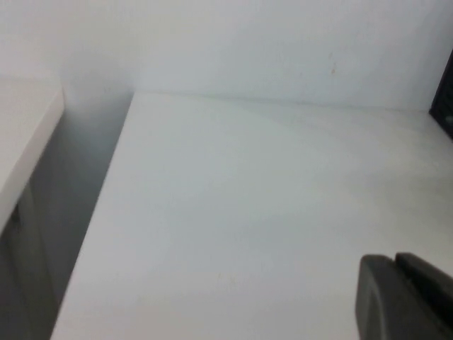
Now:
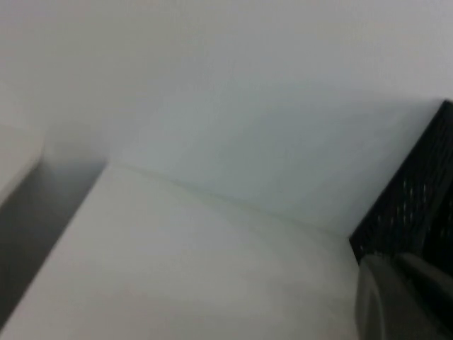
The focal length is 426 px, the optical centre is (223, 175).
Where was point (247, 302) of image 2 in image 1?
[330, 195]
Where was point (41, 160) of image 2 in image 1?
[65, 106]
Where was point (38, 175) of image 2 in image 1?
[67, 124]
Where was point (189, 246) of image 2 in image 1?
[247, 152]
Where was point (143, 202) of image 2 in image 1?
[184, 121]
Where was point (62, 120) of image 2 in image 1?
[73, 51]
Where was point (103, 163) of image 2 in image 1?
[130, 92]
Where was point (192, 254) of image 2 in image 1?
[253, 160]
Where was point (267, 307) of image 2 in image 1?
[356, 196]
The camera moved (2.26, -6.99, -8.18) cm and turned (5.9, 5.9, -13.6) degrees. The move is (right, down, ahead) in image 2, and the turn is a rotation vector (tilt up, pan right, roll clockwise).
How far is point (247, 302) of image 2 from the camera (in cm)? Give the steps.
Match in image 1: (330, 195)
Lens distortion: small
Without the rotation = (330, 195) rotated by (-5.9, -5.9, 13.6) degrees = (273, 258)
Disparity in y = 258 - 302 = -44 px
Pixels from centre = 258 - 175 = 83 px
Depth = (focal length * move down - pixels from centre * move ahead) / disparity = (426 * (-6.99) - 83 * (-8.18)) / (-44) = (-2977.74 - (-678.94)) / (-44) = -2298.8 / (-44) = 52.2 cm
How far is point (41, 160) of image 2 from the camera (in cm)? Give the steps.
Match in image 1: (65, 106)
Lens distortion: small
Without the rotation = (65, 106) rotated by (-5.9, -5.9, 13.6) degrees = (33, 107)
Disparity in y = 107 - 160 = -53 px
Pixels from centre = 107 - 175 = -68 px
Depth = (focal length * move down - pixels from centre * move ahead) / disparity = (426 * (-6.99) - (-68) * (-8.18)) / (-53) = (-2977.74 - 556.24) / (-53) = -3533.98 / (-53) = 66.7 cm
